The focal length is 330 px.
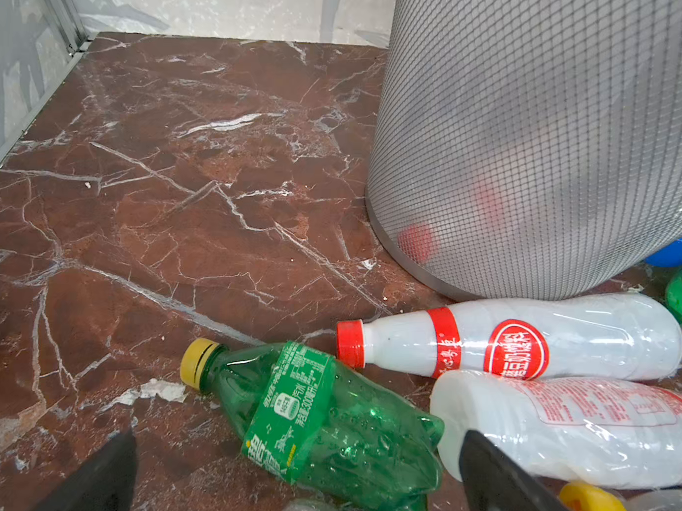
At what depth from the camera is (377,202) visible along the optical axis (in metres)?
0.300

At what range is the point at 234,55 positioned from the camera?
0.452 metres

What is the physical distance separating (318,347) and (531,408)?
0.131 metres

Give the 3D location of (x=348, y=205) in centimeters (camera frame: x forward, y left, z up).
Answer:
(32.8, -0.4, 4.5)

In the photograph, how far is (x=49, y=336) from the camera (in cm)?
21.9

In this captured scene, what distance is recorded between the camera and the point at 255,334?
245 mm

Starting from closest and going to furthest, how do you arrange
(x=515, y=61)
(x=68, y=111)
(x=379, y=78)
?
(x=515, y=61) → (x=68, y=111) → (x=379, y=78)

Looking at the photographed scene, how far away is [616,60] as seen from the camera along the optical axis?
0.150 metres

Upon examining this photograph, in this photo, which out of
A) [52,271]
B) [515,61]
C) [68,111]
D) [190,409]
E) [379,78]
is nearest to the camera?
[515,61]

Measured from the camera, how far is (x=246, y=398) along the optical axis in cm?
19.0

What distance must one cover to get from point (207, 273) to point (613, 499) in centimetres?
28.0

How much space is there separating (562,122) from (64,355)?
33.0 cm

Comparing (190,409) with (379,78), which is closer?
(190,409)

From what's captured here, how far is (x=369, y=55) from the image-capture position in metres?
0.486

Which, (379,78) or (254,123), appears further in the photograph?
(379,78)

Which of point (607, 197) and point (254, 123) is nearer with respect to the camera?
point (607, 197)

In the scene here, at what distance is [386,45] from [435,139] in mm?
366

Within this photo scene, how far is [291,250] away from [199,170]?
13.2 centimetres

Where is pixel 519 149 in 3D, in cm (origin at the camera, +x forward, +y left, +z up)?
(19.4, -9.3, 5.3)

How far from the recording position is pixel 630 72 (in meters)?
0.150

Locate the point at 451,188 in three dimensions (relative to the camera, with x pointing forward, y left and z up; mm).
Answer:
(236, -71, 41)

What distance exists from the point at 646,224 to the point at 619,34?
3.61 inches

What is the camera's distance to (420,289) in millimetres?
291
